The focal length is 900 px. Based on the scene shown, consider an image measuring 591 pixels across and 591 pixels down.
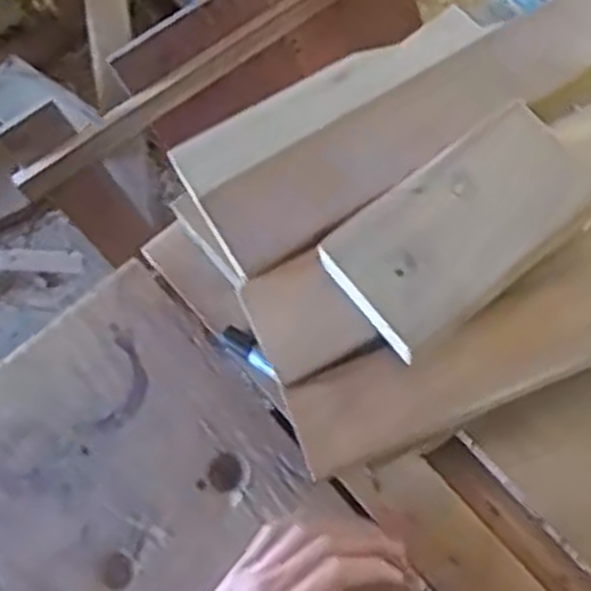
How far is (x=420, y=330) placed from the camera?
54.8 centimetres

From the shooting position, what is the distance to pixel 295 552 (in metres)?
0.572

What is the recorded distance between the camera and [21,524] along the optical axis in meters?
0.660

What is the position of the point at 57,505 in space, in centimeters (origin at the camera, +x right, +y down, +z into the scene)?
(-16.1, 14.2, 65.4)

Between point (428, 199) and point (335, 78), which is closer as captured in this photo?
point (428, 199)

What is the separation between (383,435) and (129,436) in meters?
0.196

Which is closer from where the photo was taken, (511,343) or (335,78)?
(511,343)

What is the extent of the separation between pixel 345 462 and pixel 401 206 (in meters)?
0.167

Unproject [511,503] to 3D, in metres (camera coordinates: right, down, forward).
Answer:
(0.152, 0.145, 0.626)

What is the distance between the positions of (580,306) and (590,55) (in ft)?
0.638

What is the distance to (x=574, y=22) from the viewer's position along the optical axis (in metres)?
0.640

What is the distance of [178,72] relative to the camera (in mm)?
1372

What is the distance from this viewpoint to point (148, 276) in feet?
2.330

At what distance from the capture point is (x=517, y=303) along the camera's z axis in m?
0.585

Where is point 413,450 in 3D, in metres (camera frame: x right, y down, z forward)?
(0.081, 0.103, 0.606)

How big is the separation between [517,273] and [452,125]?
0.118 meters

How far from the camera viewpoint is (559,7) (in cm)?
64.4

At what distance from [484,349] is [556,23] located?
0.257m

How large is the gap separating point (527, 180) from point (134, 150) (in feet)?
3.045

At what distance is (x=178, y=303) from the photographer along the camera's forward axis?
0.704 meters
